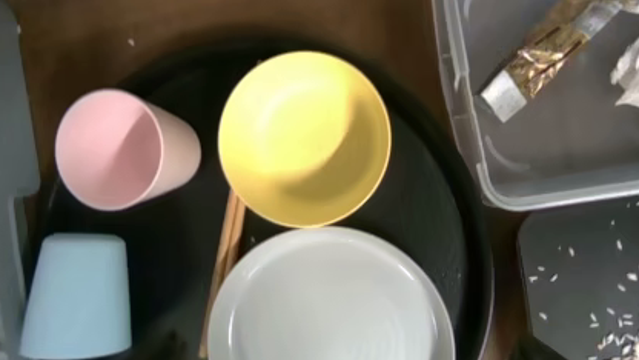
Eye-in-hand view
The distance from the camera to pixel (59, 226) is 42.5 cm.
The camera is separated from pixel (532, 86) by 33.6 cm.
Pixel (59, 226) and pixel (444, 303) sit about 32.0 cm from each other.
